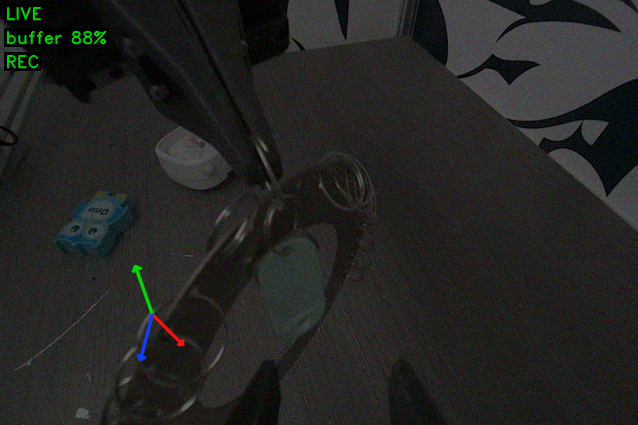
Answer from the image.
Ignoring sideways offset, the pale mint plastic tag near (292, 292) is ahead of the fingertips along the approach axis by 0.026m.
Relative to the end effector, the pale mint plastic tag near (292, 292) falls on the left.
